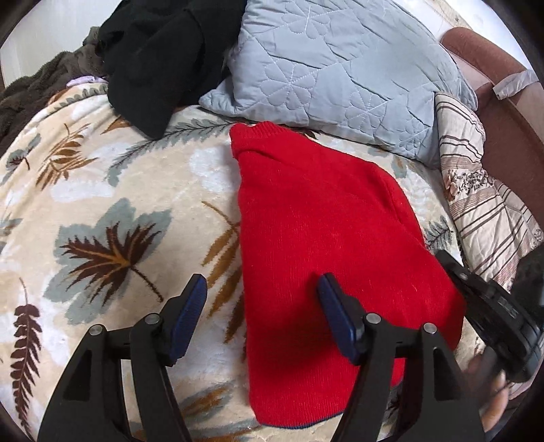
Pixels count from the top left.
What's the camera depth reading for the point at column 392, row 153? Use a full sentence.
The depth of the point at column 392, row 153 is 34.8 cm.
How far away does the point at column 304, row 58 sit from the point where this was shot? Use a full sentence.
Looking through the camera, the point at column 304, row 58 is about 22.8 cm away.
Depth reading at the point at column 242, row 383? Use a full sentence.
The depth at the point at column 242, row 383 is 13.1 cm.
Determine whether the point at column 135, row 162 is positioned farther from the camera than the point at column 245, row 199. Reply YES or NO.
YES
Along the viewing direction, how far away is the point at column 103, row 201? Use a full sentence.
In this image, the depth of the point at column 103, row 201 is roughly 19.2 cm.
What distance separates the point at column 331, row 57 from the camera? Use a full sentence.
By my estimate, the point at column 331, row 57 is 23.0 cm from the camera.
